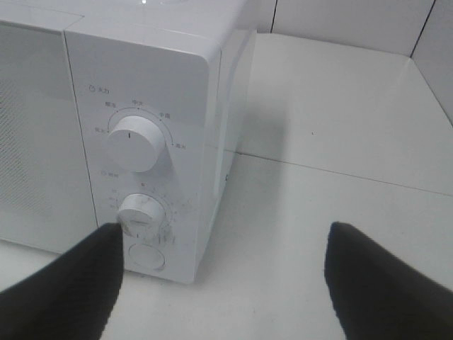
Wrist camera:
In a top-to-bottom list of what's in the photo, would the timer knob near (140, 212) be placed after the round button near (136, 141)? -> Yes
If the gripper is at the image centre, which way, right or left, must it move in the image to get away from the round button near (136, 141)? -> Right
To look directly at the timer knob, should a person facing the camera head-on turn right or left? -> Right
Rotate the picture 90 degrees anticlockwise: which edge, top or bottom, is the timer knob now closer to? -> Bottom
